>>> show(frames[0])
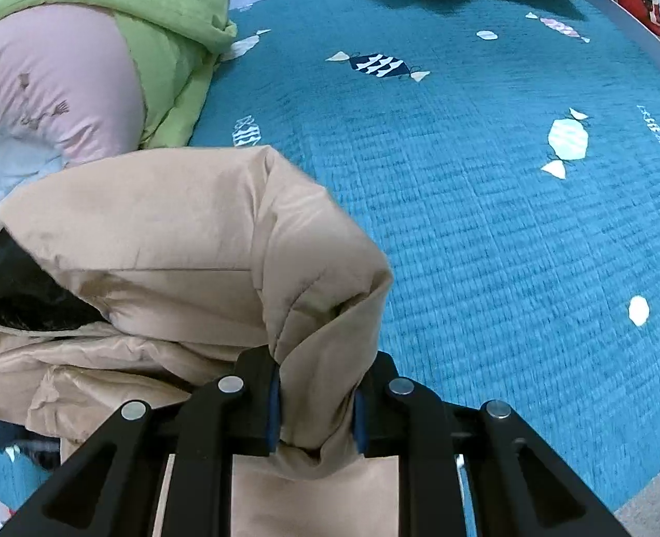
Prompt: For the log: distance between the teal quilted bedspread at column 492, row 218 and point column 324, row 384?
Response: 321 millimetres

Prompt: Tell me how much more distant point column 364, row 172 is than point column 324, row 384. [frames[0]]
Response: 300 millimetres

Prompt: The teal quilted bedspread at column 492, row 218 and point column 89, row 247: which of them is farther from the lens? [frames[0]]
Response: the teal quilted bedspread at column 492, row 218

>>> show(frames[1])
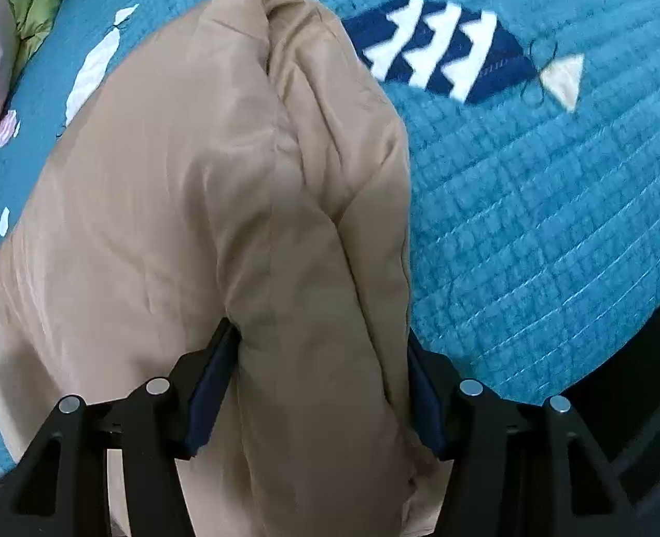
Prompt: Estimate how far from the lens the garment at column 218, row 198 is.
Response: 107 millimetres

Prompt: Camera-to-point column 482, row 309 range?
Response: 121 millimetres

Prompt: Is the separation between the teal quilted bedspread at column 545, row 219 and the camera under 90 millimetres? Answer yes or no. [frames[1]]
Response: no

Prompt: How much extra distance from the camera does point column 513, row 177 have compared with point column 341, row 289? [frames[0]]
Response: 257 millimetres

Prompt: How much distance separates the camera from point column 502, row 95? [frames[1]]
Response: 115 millimetres

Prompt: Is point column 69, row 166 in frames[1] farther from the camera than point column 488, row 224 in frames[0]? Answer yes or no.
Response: no

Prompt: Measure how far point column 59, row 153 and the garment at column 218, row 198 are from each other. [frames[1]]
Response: 152 millimetres

